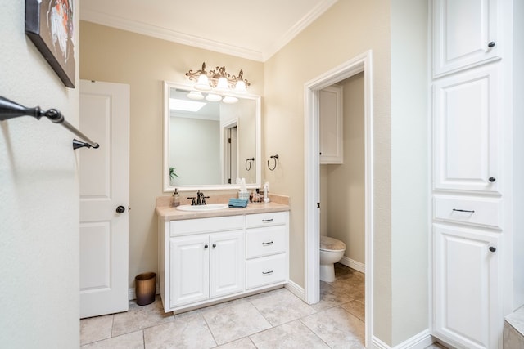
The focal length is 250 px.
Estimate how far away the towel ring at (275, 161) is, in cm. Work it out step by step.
Opposite edges: (275, 154), (271, 171)
Real span: about 19.4 cm
Span in pixels = sqrt((275 - 271)^2 + (171 - 154)^2) = 17 px
Distance = focal length * real span / span in pixels = 250 * 19.4 / 17 = 285.3 cm
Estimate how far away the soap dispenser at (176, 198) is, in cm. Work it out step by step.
Opposite edges: (175, 188), (175, 207)
Real span: about 19.0 cm
Span in pixels = 207 - 188 = 19 px
Distance = focal length * real span / span in pixels = 250 * 19.0 / 19 = 250.0 cm
